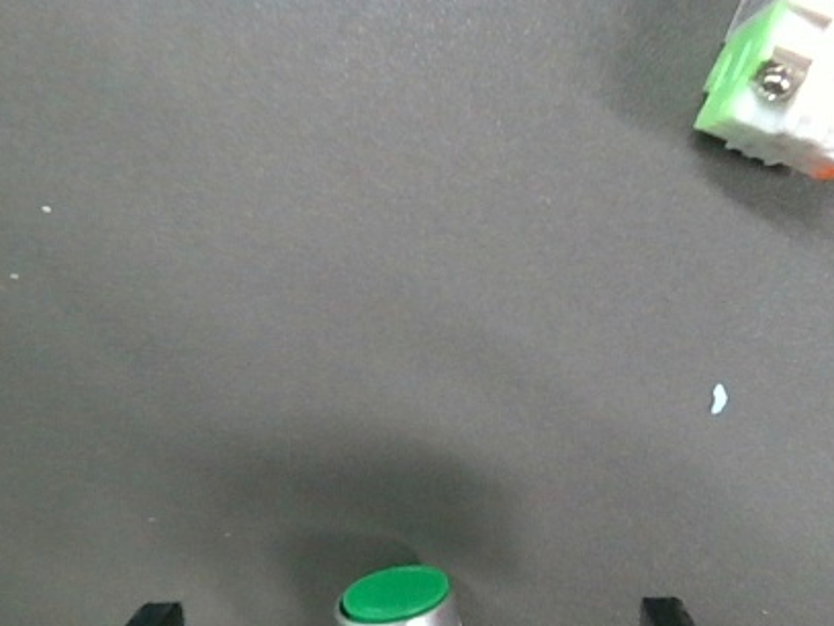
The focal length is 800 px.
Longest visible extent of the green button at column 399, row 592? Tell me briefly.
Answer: I make the green button at column 399, row 592 about 24 mm.
